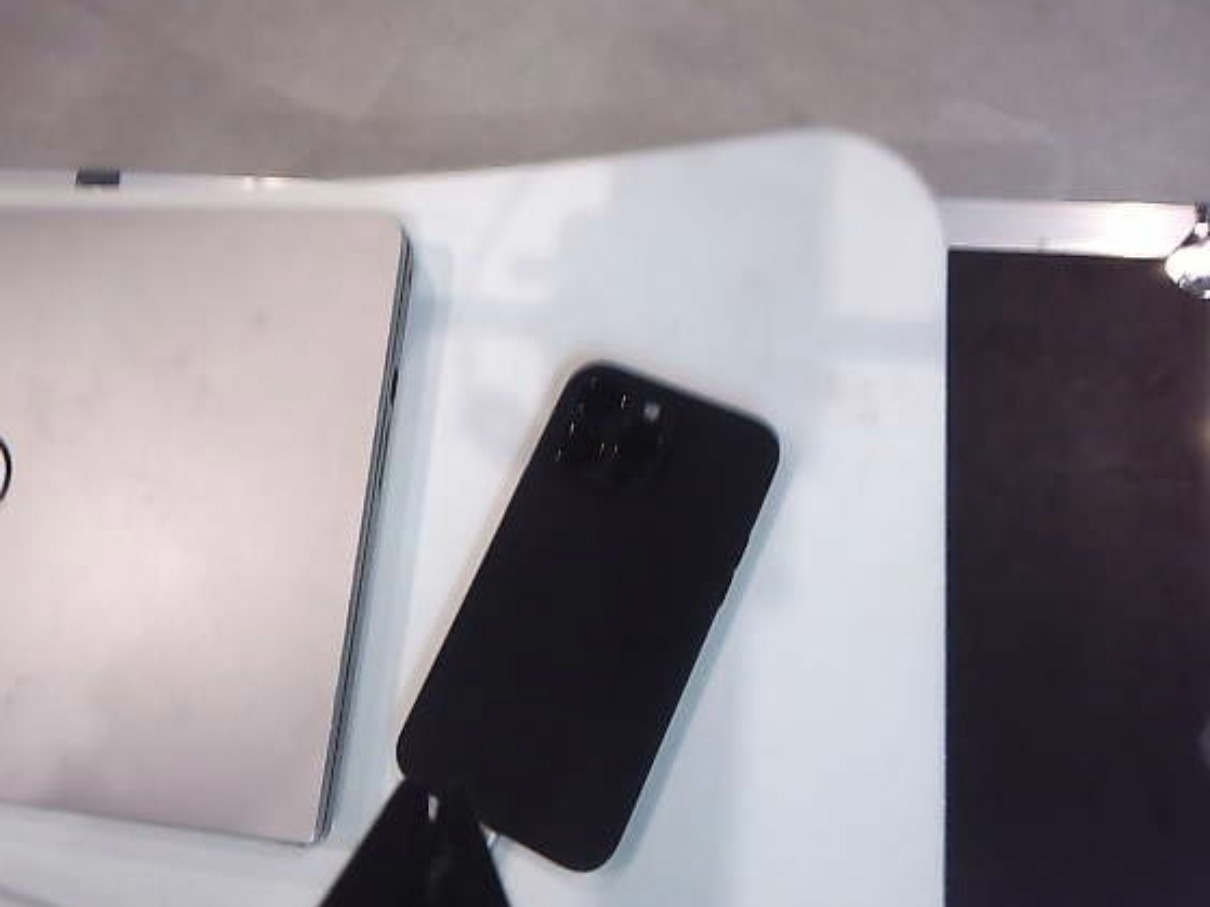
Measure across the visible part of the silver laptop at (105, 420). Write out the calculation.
Real size ~ 23.3 cm
Opposite edges: (79, 811), (121, 200)
Size in the image = sqrt((121 - 79)**2 + (811 - 200)**2) = 612 px
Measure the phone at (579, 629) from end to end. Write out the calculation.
Real size ~ 16.1 cm
Opposite edges: (491, 828), (685, 393)
Size in the image = sqrt((685 - 491)**2 + (828 - 393)**2) = 476 px
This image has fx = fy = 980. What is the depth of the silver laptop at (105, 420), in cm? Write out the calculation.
Depth = focal length * real size / size in the image = 980 * 23.3 / 612 = 37.3 cm
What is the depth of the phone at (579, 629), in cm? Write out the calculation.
Depth = focal length * real size / size in the image = 980 * 16.1 / 476 = 33.1 cm
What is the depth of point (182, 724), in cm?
33.9
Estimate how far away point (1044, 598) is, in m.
0.487
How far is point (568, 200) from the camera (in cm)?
38.7
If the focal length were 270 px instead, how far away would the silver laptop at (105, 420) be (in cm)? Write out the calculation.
Depth = focal length * real size / size in the image = 270 * 23.3 / 612 = 10.3 cm
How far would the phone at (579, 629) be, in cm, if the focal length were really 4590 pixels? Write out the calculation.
Depth = focal length * real size / size in the image = 4590 * 16.1 / 476 = 155.2 cm
